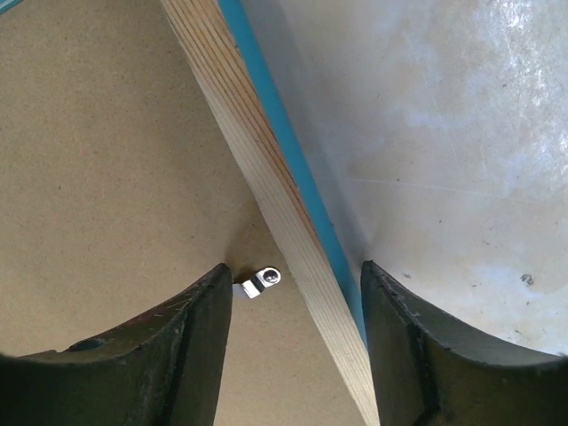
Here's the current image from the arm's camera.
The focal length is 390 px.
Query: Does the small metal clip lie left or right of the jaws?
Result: left
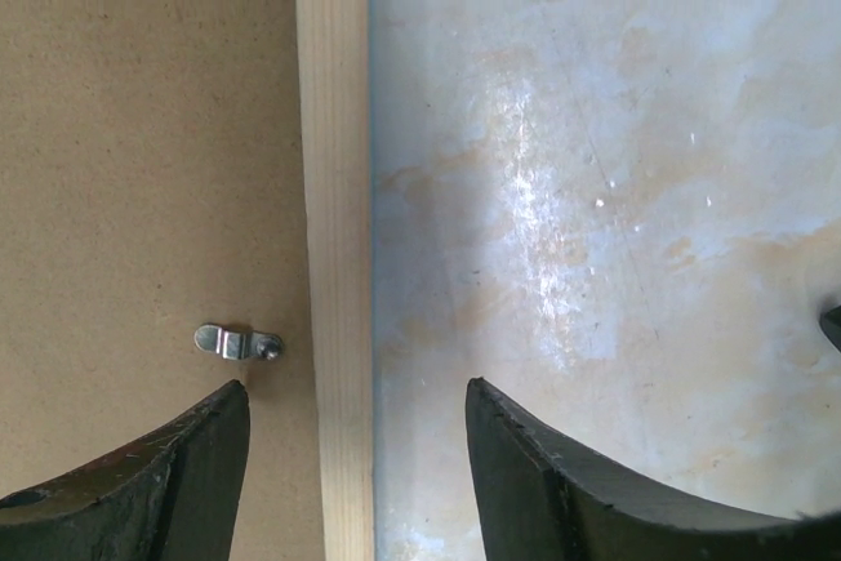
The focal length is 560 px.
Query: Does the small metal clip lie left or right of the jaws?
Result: left
